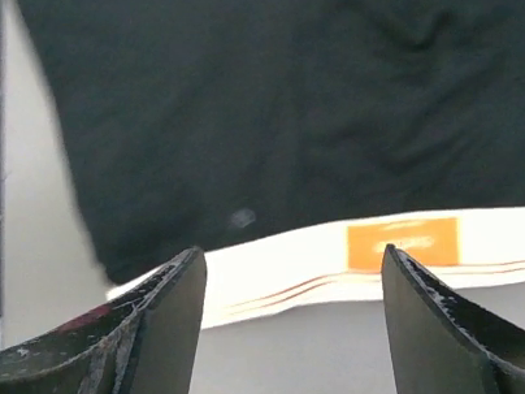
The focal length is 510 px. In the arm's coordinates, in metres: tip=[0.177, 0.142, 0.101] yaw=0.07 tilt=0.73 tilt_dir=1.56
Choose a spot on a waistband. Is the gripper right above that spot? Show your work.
Waistband: pixel (281, 275)
Spot straight below the gripper: (282, 212)
Gap right in the picture ≈ -0.001 m
Gap up in the picture ≈ -0.027 m
Picture right, in the arm's axes = (cos(yaw), sin(yaw)) = (cos(0.07), sin(0.07)) = (0.998, 0.070)
Picture up, in the arm's axes = (-sin(yaw), cos(yaw)) = (-0.070, 0.998)
Move = gap right × picture right + gap up × picture up = -0.001 × (0.998, 0.070) + (-0.027) × (-0.070, 0.998) = (0.001, -0.027) m
Target = tip + move = (0.177, 0.142) + (0.001, -0.027) = (0.178, 0.115) m
Length of the move = √(0.001² + (-0.027)²) = 0.027 m
Lined up (within 0.02 m)? 0.027 ≥ 0.02, so no
